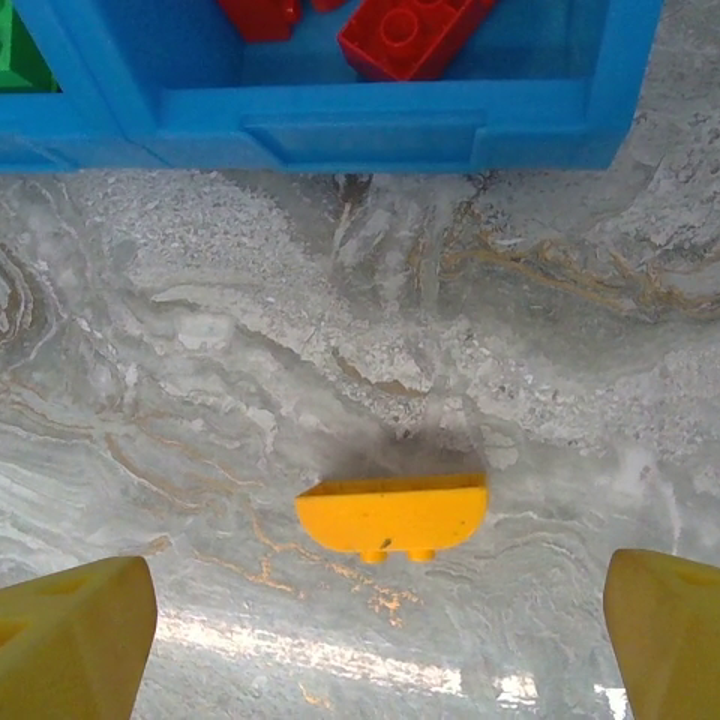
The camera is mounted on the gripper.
Suppose you drive the end effector forward by 4 centimeters. Would you still come up short of the yellow brick at x=392, y=515? -> Yep.
